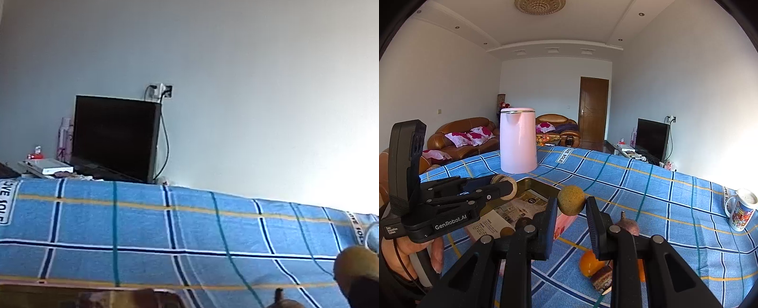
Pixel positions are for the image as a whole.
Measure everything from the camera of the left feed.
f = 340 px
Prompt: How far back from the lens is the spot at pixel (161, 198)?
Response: I'd estimate 0.50 m.

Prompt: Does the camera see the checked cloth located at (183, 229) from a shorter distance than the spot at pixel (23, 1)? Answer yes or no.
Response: Yes.

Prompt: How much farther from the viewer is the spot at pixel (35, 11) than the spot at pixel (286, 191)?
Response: 1.62 m more distance.

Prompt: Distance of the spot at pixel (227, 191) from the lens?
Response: 1.64 m from the camera.

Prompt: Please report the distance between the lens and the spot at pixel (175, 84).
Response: Close to 1.86 m.

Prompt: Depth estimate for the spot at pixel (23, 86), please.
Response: Approximately 3.19 m.

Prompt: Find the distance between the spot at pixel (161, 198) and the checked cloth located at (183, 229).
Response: Just about 0.06 m.

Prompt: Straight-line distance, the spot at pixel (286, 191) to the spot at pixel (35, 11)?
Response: Best guess: 3.04 m.

